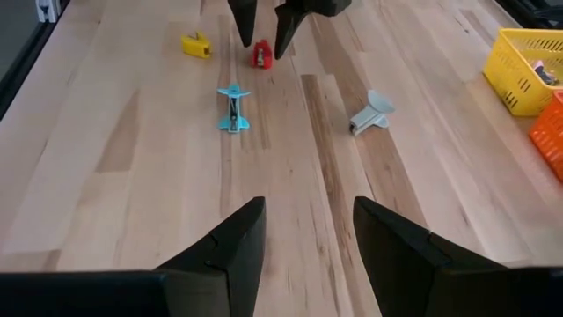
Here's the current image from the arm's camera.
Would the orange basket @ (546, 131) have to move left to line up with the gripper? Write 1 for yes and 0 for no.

1

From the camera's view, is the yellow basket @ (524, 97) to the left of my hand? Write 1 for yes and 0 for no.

0

